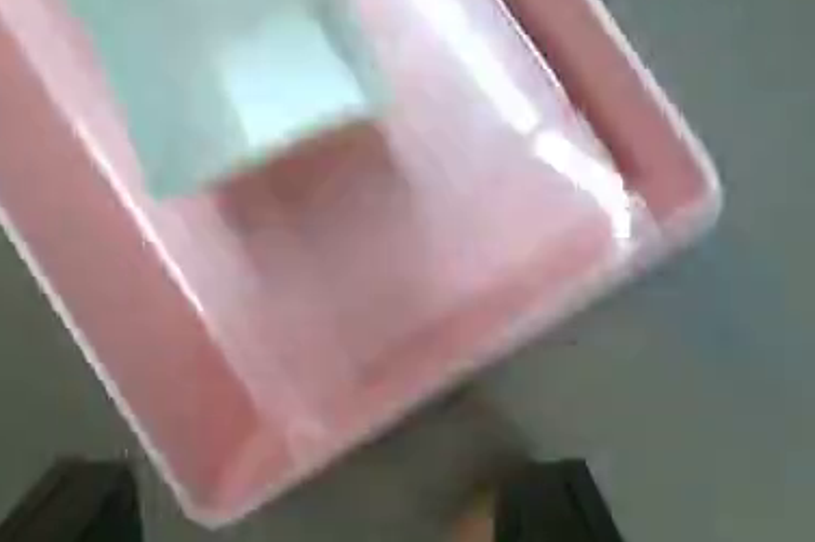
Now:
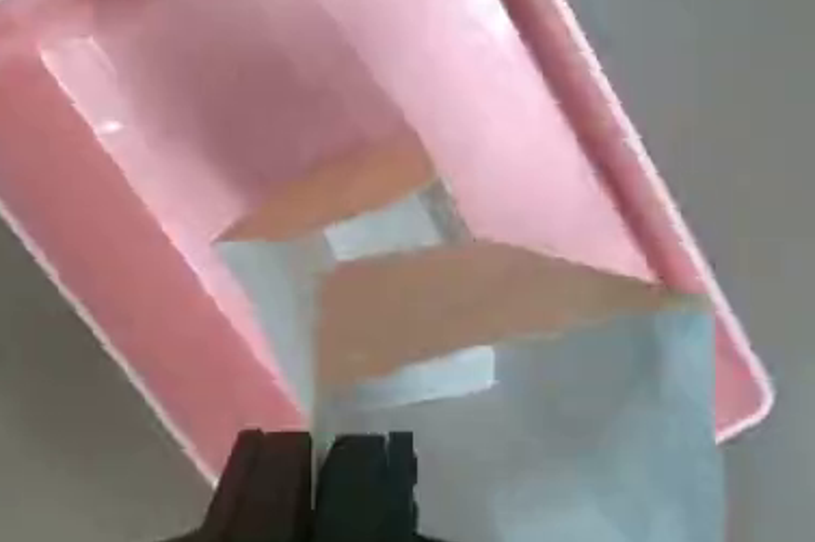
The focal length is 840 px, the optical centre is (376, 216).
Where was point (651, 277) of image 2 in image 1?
[604, 163]
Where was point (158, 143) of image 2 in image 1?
[76, 43]
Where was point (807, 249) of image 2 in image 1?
[779, 120]
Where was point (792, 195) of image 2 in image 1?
[749, 57]
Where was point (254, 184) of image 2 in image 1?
hidden
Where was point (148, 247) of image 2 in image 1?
[52, 136]
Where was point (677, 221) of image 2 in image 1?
out of view
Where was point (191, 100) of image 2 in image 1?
out of view
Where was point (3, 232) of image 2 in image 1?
out of view
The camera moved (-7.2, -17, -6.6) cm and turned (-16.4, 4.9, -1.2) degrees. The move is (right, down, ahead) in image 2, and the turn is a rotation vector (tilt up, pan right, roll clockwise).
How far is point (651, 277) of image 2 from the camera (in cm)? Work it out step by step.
Same point in image 1: (604, 163)
Lens distortion: small
Corrected for the turn = (604, 163) rotated by (16.4, -4.9, 1.2) degrees = (543, -82)
Parallax in y = -82 - 277 = -359 px
Pixels from centre = -82 - 216 = -298 px
Depth = (focal length · move down - pixels from centre · move ahead) / parallax = (840 · (-17) - (-298) · (-6.6)) / (-359) = (-14280 - 1966.8) / (-359) = -16246.8 / (-359) = 45.3 cm
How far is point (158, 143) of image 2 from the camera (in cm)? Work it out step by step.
Same point in image 1: (76, 43)
Lens distortion: small
Corrected for the turn = (76, 43) rotated by (16.4, -4.9, 1.2) degrees = (-41, -253)
Parallax in y = -253 - 143 = -396 px
Pixels from centre = -253 - 216 = -469 px
Depth = (focal length · move down - pixels from centre · move ahead) / parallax = (840 · (-17) - (-469) · (-6.6)) / (-396) = (-14280 - 3095.4) / (-396) = -17375.4 / (-396) = 43.9 cm
